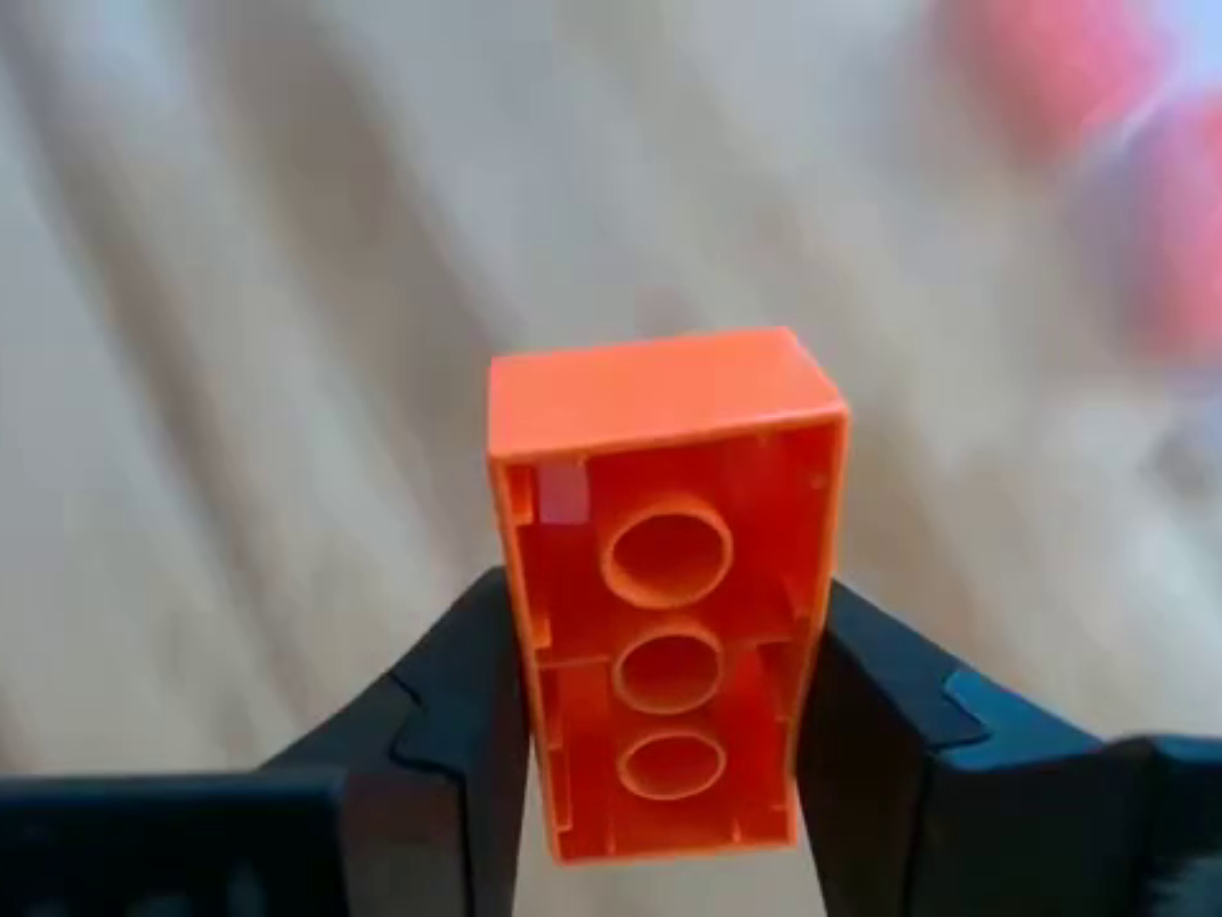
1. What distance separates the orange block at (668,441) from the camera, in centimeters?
7.2 cm
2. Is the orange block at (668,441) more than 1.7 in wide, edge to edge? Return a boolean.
false
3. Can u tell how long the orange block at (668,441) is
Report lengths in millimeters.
61 mm
